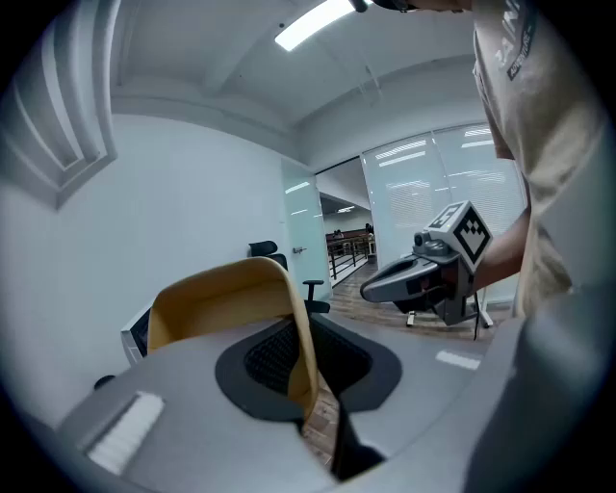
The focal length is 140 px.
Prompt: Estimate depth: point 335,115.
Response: 2.07m or so.

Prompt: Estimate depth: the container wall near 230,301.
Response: 0.14m or so.

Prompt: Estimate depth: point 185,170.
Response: 1.01m or so.

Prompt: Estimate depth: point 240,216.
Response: 1.46m or so.

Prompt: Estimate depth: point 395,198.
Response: 1.88m or so.

